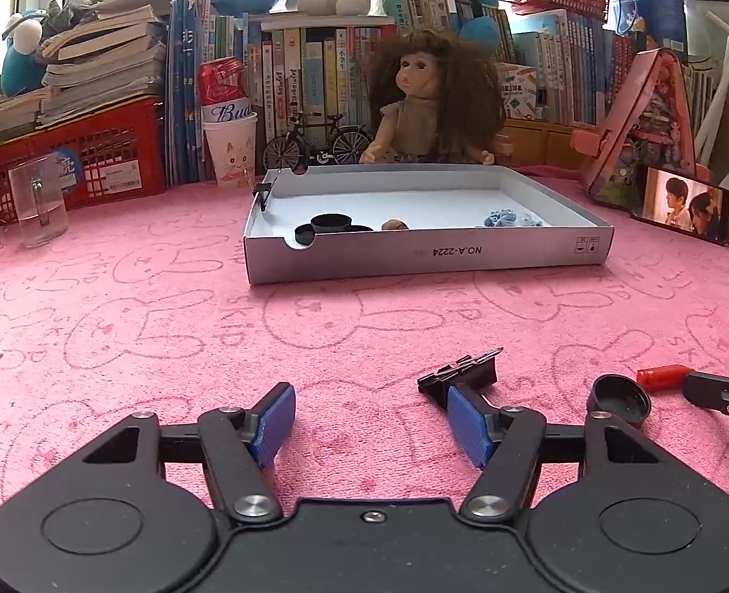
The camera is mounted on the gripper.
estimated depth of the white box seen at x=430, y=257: 0.277 m
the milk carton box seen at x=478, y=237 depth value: not in view
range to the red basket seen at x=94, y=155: 0.476 m
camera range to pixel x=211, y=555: 0.047 m
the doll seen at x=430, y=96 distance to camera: 0.480 m
